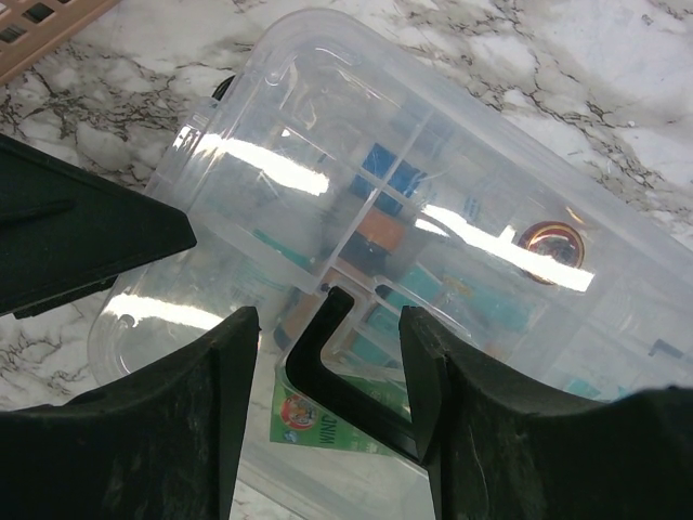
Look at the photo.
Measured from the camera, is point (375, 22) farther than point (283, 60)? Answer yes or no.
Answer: yes
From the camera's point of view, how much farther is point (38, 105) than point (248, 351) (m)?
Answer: about 0.144 m
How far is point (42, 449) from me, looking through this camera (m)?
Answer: about 0.046 m
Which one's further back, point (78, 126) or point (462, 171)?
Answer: point (78, 126)
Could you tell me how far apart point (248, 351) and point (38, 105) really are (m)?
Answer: about 0.260 m
